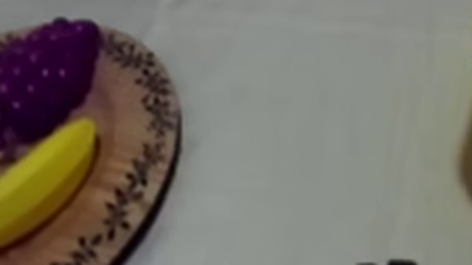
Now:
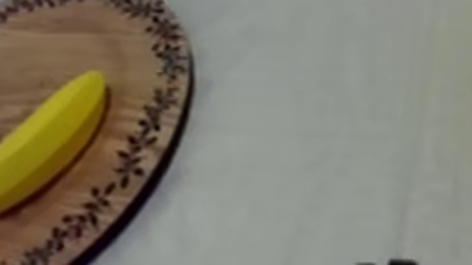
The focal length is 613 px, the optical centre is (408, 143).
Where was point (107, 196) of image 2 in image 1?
[94, 247]
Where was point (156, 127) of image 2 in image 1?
[142, 182]
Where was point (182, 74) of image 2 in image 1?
[170, 130]
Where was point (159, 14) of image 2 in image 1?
[149, 67]
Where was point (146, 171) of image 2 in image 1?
[132, 225]
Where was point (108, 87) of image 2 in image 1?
[99, 136]
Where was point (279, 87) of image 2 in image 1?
[264, 150]
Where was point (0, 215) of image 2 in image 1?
out of view
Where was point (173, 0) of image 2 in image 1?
[163, 54]
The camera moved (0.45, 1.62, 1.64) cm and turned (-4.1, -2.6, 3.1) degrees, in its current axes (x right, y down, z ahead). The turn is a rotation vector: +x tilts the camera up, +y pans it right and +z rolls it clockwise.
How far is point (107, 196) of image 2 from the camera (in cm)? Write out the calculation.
Same point in image 1: (94, 247)
Lens distortion: too large to triangulate
Depth by eye ≈ 31.1 cm
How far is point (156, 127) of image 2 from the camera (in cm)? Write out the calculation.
Same point in image 1: (142, 182)
Lens distortion: too large to triangulate
Depth by eye ≈ 34.1 cm
